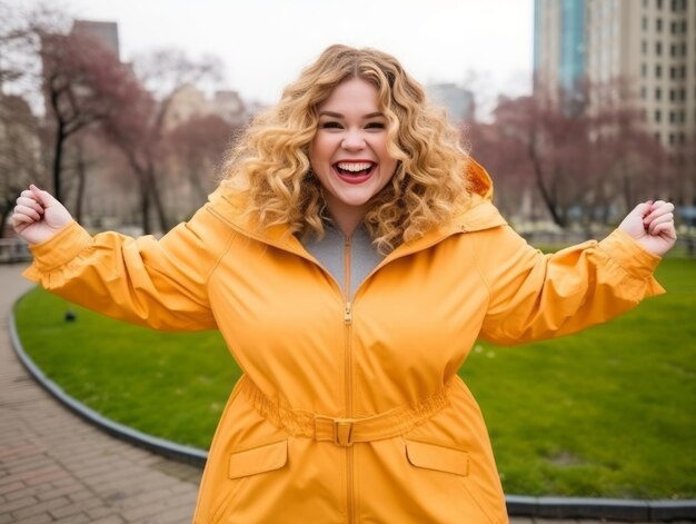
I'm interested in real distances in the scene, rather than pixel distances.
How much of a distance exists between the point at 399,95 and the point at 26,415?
22.1ft

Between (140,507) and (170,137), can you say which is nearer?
(140,507)

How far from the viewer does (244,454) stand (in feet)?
6.50

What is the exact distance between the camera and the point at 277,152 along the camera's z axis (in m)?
2.15

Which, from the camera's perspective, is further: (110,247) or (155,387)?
(155,387)

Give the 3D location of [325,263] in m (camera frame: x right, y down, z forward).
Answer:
(-0.08, 0.00, 2.10)

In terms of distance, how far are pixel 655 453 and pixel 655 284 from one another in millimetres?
3735

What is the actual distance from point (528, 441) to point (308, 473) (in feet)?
13.1

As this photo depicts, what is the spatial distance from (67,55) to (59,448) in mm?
18750

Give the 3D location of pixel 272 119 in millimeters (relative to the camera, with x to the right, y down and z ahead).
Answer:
(-295, -560, 2254)

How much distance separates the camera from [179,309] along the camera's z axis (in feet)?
6.95

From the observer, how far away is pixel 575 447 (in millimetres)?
5199

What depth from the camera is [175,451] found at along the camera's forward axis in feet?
17.9

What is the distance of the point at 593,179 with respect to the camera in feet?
124

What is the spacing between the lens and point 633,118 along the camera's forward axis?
3541cm

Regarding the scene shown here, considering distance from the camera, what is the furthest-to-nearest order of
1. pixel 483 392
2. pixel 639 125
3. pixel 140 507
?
pixel 639 125, pixel 483 392, pixel 140 507

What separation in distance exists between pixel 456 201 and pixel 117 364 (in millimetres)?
7637

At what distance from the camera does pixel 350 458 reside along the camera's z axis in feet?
6.26

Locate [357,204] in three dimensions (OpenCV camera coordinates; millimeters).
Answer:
(34, -209, 2074)

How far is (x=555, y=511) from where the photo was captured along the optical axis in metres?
4.28

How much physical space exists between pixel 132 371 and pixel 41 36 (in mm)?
12384

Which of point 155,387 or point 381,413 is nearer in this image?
point 381,413

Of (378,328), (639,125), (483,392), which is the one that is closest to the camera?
(378,328)
